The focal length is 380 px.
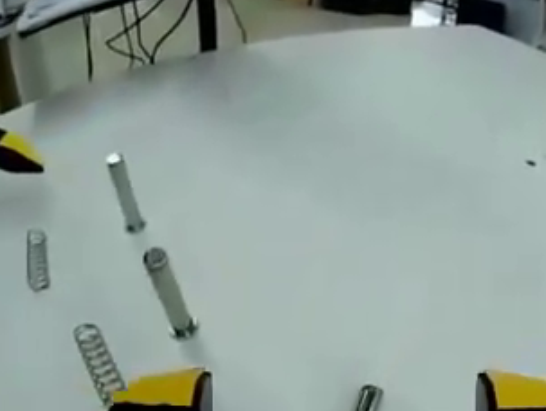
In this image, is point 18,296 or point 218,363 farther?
point 18,296

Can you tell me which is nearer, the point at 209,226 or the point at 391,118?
the point at 209,226

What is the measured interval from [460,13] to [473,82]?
4.076 metres

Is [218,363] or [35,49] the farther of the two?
[35,49]

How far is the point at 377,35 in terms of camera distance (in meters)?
0.699

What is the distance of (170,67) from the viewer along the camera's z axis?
55.1 centimetres

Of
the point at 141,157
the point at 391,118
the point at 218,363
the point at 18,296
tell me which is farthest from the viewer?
the point at 391,118

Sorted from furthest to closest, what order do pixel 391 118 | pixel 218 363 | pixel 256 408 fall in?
1. pixel 391 118
2. pixel 218 363
3. pixel 256 408

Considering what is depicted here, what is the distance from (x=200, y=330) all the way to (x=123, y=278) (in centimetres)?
6.8

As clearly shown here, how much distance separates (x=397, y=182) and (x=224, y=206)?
5.46 inches

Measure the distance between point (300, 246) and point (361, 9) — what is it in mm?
4792

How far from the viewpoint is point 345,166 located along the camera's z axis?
0.318 m

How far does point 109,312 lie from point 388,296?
0.166 metres

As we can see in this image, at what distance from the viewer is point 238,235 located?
0.843 ft

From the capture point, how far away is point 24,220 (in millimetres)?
279

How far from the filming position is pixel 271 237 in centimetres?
25.4

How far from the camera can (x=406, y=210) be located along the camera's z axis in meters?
0.270

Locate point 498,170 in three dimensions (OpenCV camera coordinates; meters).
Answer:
(0.207, -0.034, 0.310)

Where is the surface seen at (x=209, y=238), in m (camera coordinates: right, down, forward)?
(-0.043, 0.022, 0.256)

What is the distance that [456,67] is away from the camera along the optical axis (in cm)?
55.2

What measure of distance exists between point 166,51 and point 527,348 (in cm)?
334.2

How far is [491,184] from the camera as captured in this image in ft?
0.962

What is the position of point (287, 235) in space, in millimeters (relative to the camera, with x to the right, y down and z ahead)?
(10, 20, 255)
